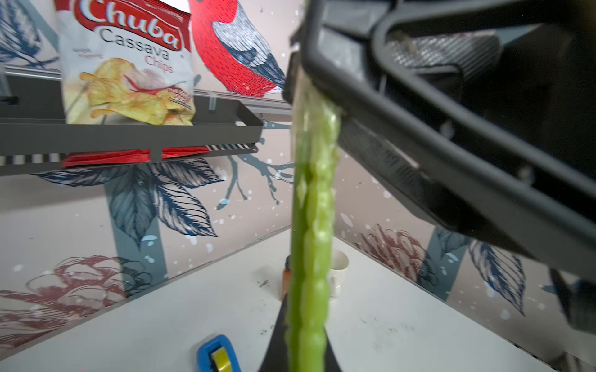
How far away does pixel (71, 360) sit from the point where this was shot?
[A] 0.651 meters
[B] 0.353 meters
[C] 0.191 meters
[B]
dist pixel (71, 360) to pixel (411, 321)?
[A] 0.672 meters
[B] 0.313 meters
[A]
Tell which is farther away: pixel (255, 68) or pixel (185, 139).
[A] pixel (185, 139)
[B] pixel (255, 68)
[B]
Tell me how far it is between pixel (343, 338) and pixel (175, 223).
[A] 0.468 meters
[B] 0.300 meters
[A]
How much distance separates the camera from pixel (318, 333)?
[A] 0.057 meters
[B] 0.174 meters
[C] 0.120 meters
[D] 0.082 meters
[A]
